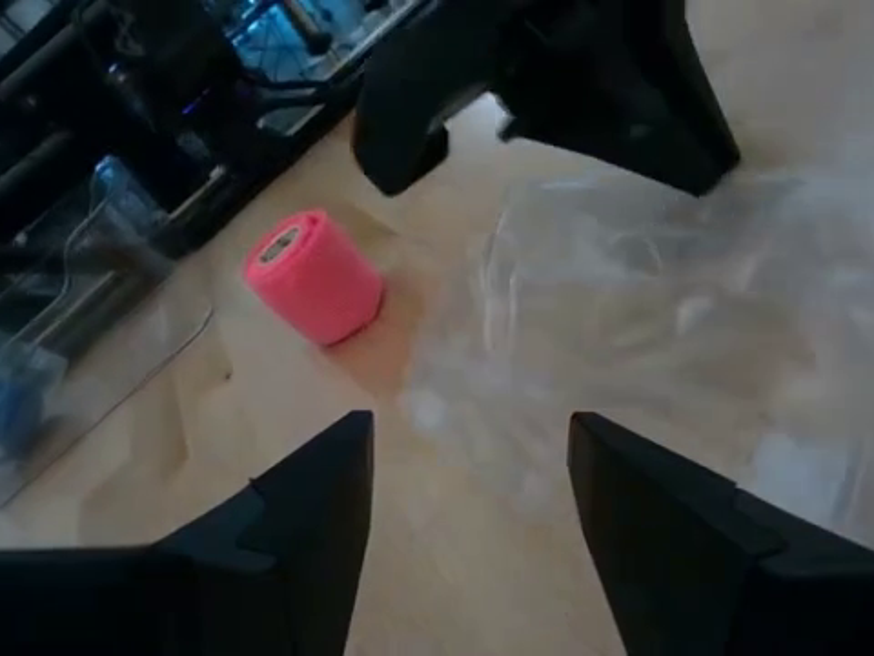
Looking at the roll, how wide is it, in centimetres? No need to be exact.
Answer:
That'd be about 7 centimetres.
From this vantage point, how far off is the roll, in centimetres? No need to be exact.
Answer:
It's about 29 centimetres away.
